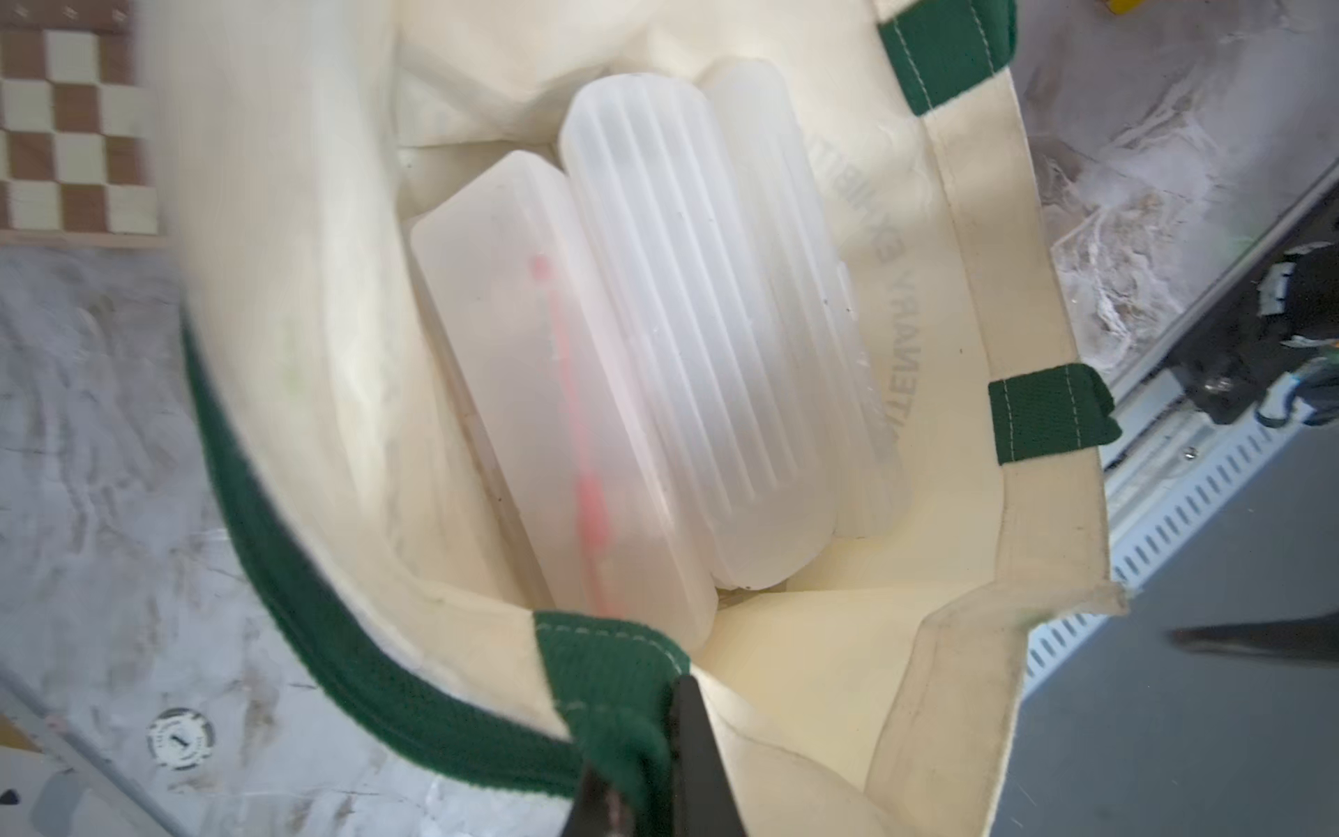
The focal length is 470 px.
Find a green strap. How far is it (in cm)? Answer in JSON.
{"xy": [1053, 408], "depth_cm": 20.9}
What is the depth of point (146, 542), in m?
0.306
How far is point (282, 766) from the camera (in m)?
0.322
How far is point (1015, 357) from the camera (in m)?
0.220
